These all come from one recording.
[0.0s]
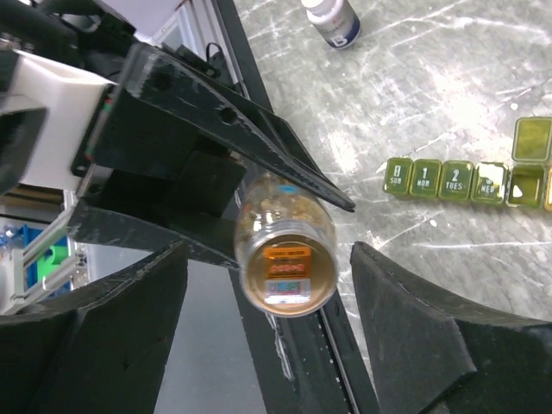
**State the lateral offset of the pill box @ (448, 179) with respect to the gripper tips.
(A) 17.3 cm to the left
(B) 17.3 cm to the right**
B

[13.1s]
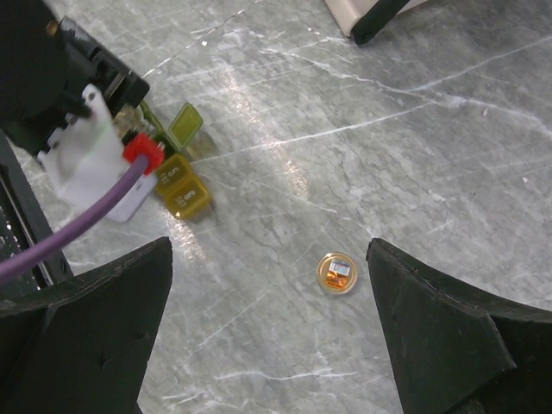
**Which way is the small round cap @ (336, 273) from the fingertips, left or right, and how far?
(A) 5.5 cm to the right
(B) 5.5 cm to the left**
A

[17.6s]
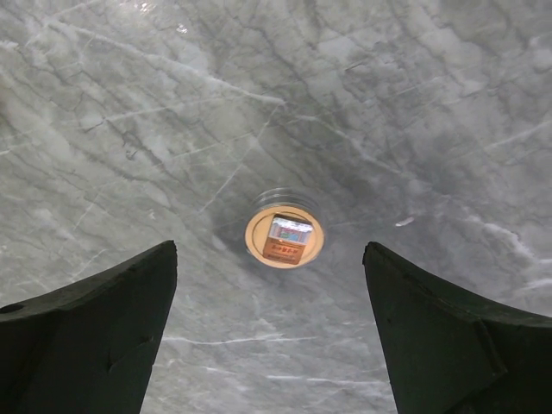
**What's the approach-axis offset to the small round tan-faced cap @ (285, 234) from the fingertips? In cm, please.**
0.8 cm

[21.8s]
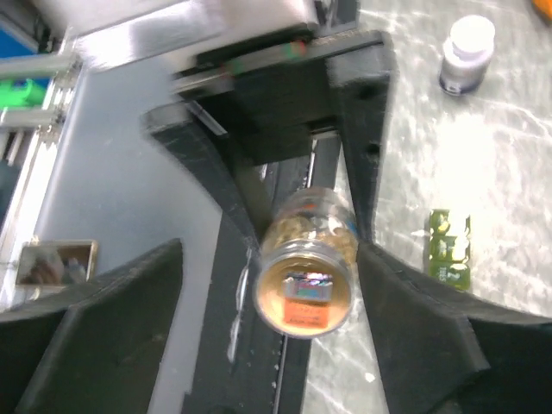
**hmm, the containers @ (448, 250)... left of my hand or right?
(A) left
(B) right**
B

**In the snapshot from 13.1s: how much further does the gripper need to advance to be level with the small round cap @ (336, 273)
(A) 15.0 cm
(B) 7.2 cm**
B

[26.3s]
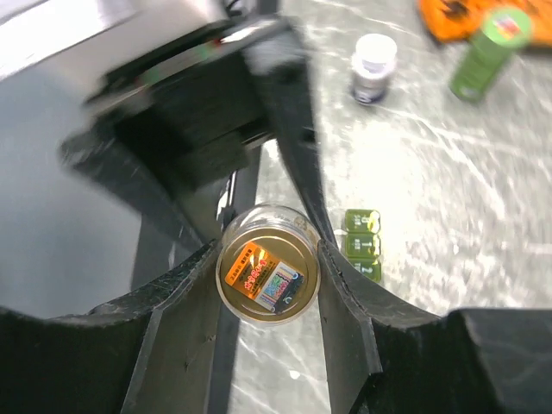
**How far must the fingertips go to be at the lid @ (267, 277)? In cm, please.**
2.4 cm

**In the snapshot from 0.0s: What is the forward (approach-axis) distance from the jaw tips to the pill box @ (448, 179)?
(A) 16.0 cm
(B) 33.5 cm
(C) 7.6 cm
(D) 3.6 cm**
A

